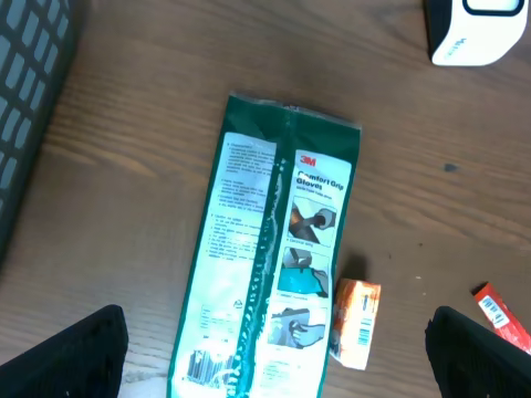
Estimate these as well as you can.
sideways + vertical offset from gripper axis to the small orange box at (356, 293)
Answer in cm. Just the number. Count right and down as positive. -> [+7.4, +14.6]
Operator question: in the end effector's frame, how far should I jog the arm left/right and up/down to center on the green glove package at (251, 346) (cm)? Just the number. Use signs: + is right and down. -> [-2.0, +17.9]
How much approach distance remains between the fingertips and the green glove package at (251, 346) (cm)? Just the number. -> 15.2
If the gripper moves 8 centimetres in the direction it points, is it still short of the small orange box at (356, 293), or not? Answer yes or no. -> yes
